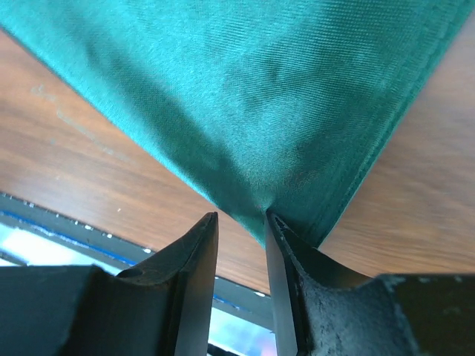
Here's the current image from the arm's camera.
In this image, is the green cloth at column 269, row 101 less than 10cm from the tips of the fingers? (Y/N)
Y
